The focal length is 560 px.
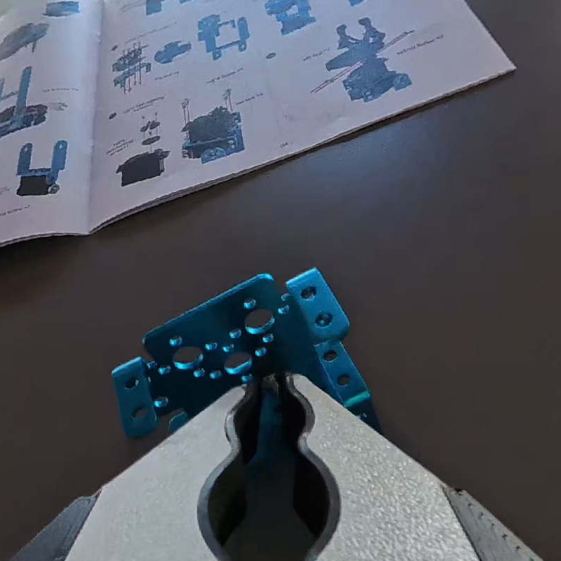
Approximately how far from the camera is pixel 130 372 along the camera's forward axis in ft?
0.475

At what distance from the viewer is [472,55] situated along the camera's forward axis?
296 millimetres

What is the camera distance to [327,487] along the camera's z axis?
0.298 ft

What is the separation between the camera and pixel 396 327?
19.9cm

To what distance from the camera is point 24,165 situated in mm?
341

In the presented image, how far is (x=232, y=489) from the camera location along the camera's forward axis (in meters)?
0.098

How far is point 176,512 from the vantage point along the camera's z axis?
84 mm

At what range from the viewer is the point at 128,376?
145 mm

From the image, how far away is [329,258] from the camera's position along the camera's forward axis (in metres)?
0.233
